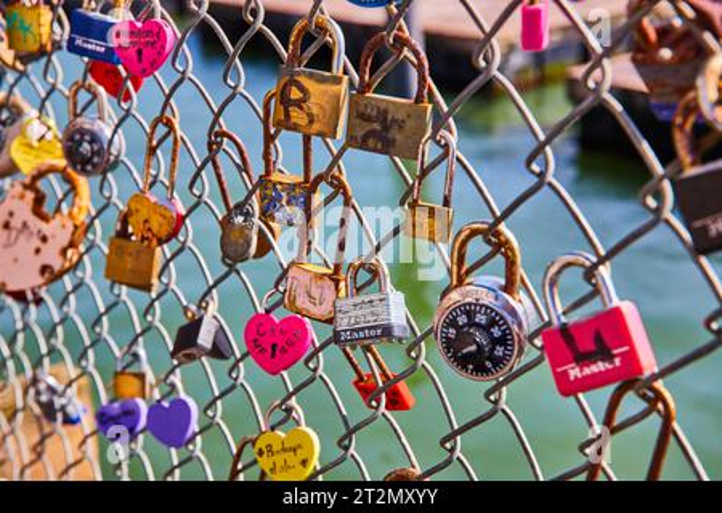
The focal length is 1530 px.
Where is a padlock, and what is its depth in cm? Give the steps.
Location: (483, 311)
Edge pixels: (480, 380), (486, 223)
Apparent size = sqrt((486 - 480)**2 + (380 - 223)**2) = 157 px
True size ~ 7.9 cm
Depth = focal length * true size / apparent size = 1530 * 7.9 / 157 = 77.0 cm
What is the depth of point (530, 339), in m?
0.762
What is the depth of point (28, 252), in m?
1.096
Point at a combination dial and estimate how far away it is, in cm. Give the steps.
Location: (477, 340)
Edge pixels: (448, 313), (509, 369)
Apparent size = sqrt((509 - 448)**2 + (369 - 313)**2) = 83 px
True size ~ 4.2 cm
Depth = focal length * true size / apparent size = 1530 * 4.2 / 83 = 77.4 cm
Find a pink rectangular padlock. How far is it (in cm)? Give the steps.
Location: (594, 337)
Edge pixels: (559, 258), (615, 382)
Apparent size = sqrt((615 - 559)**2 + (382 - 258)**2) = 136 px
True size ~ 6.3 cm
Depth = focal length * true size / apparent size = 1530 * 6.3 / 136 = 70.9 cm
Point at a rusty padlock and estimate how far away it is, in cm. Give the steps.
Location: (312, 276)
Edge pixels: (308, 316), (334, 175)
Apparent size = sqrt((334 - 308)**2 + (316 - 175)**2) = 143 px
True size ~ 8.0 cm
Depth = focal length * true size / apparent size = 1530 * 8.0 / 143 = 85.6 cm
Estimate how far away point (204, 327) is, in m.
0.958
